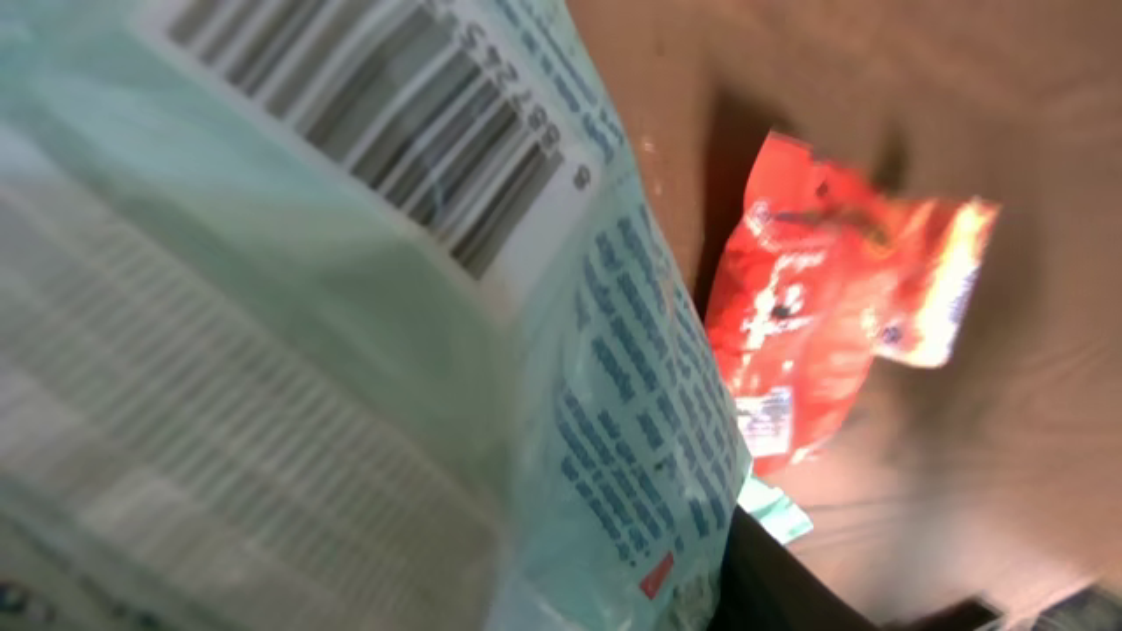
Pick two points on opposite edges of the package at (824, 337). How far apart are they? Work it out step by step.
Real size ~ 13.5 cm
Edge pixels: (781, 467), (874, 191)
Size in the image = sqrt((874 - 781)**2 + (467 - 191)**2) = 291 px
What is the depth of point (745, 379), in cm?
23.8
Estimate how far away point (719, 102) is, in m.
0.230
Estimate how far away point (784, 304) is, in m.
0.221
